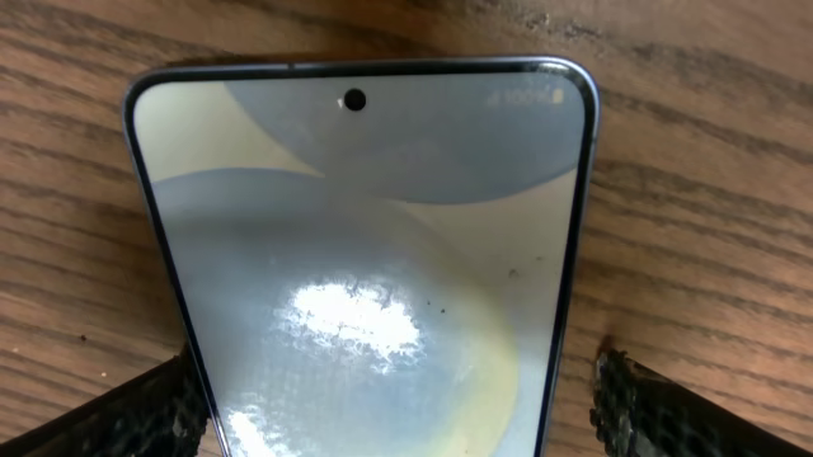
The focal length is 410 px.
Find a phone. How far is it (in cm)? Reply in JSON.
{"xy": [365, 188], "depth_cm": 7.2}
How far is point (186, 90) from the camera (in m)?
0.066
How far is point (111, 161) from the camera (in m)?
0.077
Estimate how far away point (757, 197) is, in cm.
8.0
